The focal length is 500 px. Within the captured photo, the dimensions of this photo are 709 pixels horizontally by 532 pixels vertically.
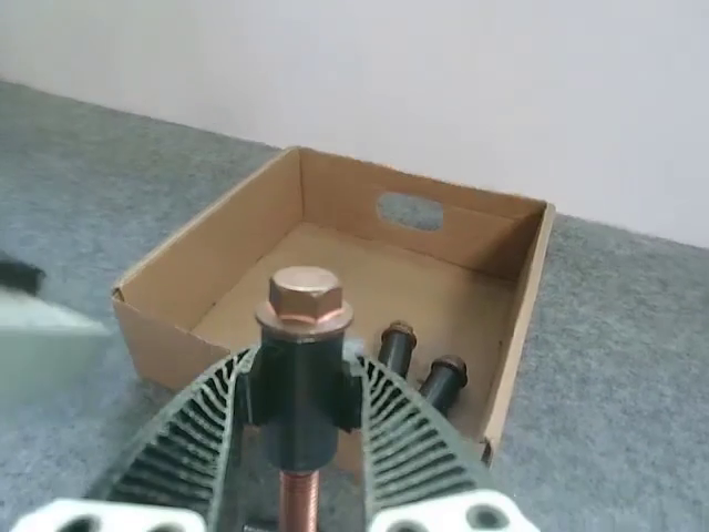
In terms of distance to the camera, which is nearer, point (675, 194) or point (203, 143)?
point (675, 194)

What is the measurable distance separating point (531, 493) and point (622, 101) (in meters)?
0.28

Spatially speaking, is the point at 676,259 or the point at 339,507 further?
the point at 676,259

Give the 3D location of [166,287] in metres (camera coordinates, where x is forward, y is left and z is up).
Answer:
(0.281, 0.110, -0.012)

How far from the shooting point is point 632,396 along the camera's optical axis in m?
0.29

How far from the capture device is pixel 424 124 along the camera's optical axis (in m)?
0.43

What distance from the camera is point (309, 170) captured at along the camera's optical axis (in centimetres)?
38.3

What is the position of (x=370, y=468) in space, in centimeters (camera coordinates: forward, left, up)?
(8.7, -0.2, -3.5)

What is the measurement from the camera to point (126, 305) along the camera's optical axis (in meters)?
0.24

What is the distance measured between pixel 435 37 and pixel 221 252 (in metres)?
0.23

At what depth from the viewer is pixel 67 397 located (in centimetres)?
27.5

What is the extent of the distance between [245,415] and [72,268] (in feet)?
1.04

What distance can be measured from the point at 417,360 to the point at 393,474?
0.730ft

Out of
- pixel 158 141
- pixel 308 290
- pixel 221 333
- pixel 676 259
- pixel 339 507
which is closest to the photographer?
pixel 308 290

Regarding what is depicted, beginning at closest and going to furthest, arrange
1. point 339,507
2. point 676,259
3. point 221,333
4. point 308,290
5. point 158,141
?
1. point 308,290
2. point 339,507
3. point 221,333
4. point 676,259
5. point 158,141

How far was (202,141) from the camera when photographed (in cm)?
54.4

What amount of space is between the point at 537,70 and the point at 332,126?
0.617 feet

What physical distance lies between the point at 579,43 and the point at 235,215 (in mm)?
264

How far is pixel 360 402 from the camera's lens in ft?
0.35

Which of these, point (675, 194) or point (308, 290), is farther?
point (675, 194)

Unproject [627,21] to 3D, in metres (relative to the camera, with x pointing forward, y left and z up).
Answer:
(0.328, -0.174, 0.161)

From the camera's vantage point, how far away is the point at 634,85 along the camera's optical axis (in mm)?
348

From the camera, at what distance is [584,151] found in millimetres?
389
